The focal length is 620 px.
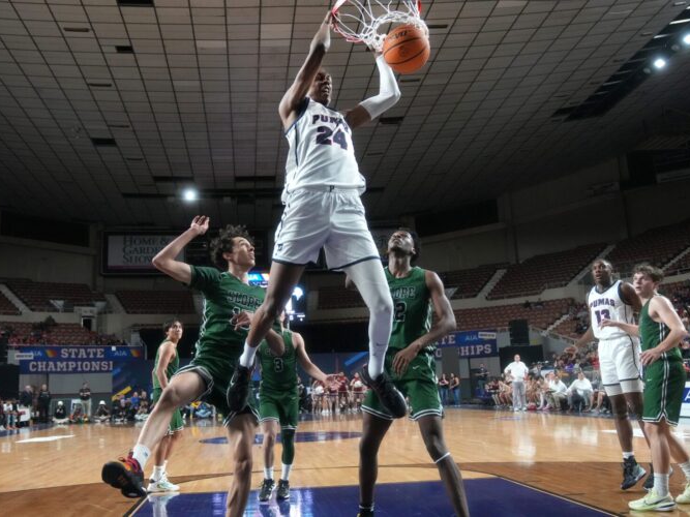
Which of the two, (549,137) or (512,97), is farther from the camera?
(549,137)

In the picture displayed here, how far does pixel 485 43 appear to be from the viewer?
1588 centimetres

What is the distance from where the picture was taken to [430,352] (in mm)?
4198

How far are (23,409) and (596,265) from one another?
60.9 ft

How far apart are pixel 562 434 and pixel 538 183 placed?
2099cm

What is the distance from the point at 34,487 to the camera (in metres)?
6.99

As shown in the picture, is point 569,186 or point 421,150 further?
point 569,186

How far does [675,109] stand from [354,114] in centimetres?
2225

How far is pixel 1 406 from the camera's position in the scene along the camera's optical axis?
58.8 ft

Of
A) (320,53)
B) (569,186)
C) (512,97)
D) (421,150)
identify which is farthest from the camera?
(569,186)

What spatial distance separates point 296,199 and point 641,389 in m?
4.34

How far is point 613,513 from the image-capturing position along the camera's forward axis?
4657 mm

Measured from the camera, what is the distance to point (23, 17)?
44.5 ft

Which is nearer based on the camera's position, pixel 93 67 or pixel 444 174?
pixel 93 67

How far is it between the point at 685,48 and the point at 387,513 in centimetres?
1749

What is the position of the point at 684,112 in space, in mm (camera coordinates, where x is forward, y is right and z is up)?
(22544, 12142, 5241)

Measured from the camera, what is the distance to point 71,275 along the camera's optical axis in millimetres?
31124

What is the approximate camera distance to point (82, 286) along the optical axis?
100 ft

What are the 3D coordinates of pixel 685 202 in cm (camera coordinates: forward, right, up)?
(2624, 1417, 235)

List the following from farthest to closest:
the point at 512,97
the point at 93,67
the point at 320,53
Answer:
1. the point at 512,97
2. the point at 93,67
3. the point at 320,53

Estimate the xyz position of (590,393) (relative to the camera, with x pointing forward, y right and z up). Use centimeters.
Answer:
(1665, 650, -358)

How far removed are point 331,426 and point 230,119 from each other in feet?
32.6

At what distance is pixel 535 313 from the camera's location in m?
26.5
